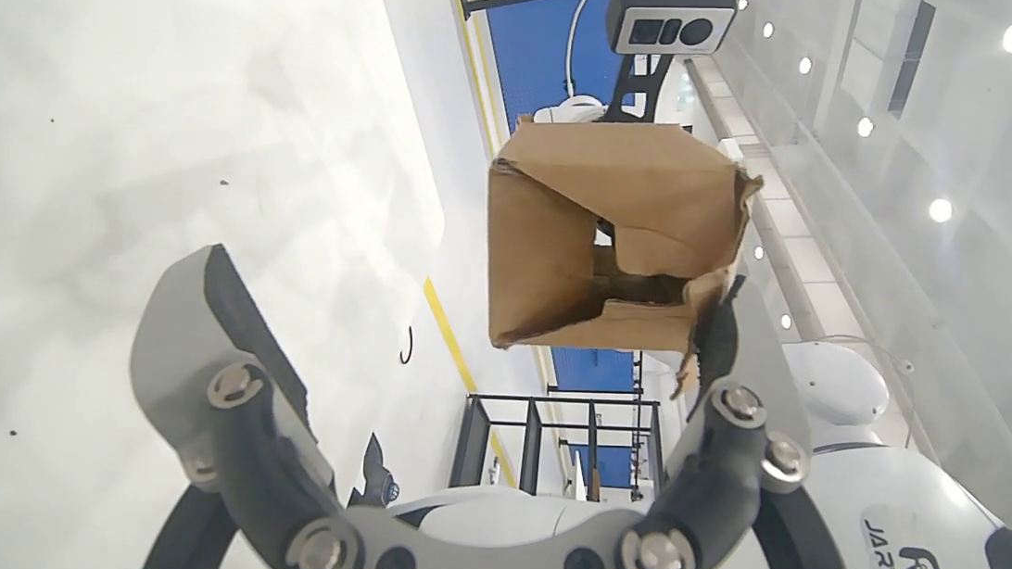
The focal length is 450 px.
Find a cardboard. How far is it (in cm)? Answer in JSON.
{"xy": [673, 196], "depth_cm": 13.2}
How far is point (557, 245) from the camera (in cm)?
15.9
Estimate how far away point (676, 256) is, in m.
0.135
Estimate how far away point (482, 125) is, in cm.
323.2
